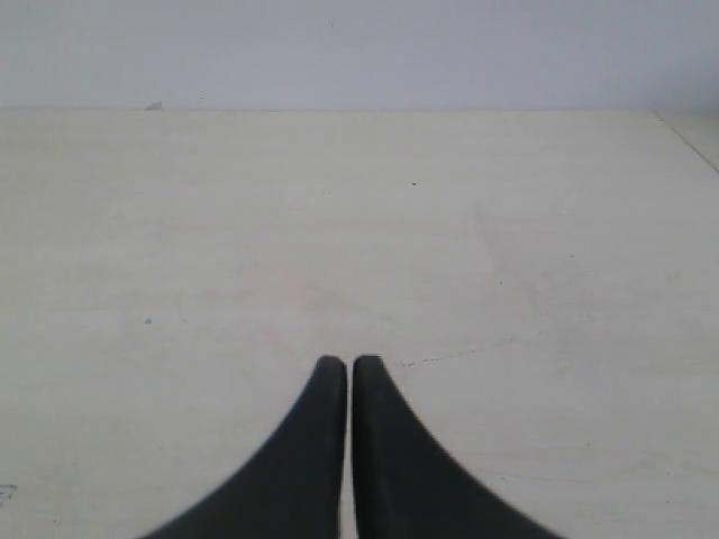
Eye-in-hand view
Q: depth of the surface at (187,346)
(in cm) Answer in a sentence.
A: The surface at (187,346) sits about 35 cm away.
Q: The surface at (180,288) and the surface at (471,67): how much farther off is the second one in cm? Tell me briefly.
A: 23 cm more distance.
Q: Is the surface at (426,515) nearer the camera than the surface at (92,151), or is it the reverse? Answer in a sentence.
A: The surface at (426,515) is nearer.
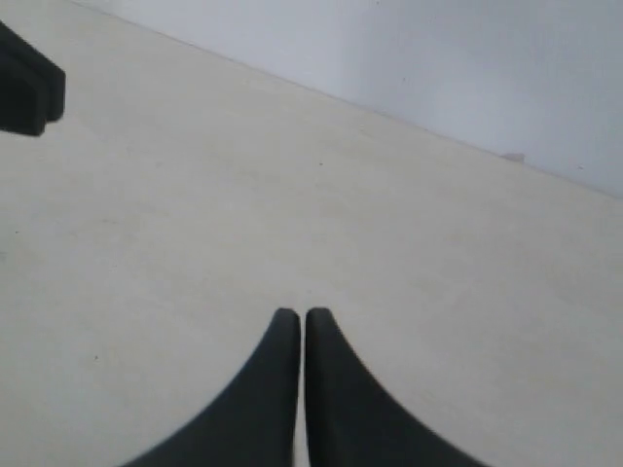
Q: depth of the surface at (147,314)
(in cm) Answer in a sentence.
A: The surface at (147,314) sits about 28 cm away.
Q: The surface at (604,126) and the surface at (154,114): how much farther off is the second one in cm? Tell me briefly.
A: 8 cm more distance.
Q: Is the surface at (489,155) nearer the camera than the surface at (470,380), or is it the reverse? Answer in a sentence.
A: The surface at (470,380) is nearer.
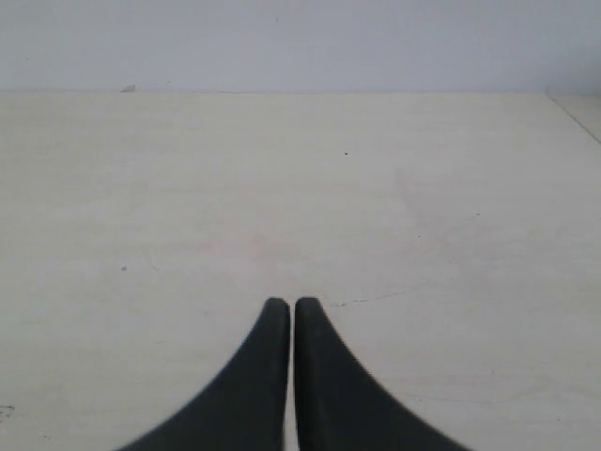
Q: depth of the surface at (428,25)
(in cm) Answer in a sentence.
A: The surface at (428,25) sits about 60 cm away.
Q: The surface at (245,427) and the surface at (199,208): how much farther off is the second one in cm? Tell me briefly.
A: 37 cm more distance.
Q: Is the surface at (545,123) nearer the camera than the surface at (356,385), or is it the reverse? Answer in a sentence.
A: The surface at (356,385) is nearer.
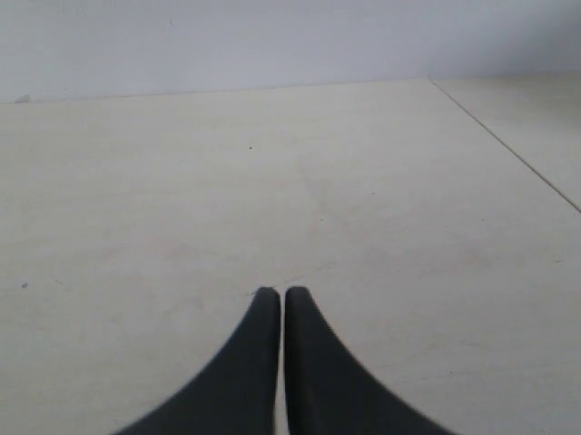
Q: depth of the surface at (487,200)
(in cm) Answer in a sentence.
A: The surface at (487,200) sits about 45 cm away.
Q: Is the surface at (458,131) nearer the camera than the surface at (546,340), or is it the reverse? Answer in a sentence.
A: The surface at (546,340) is nearer.
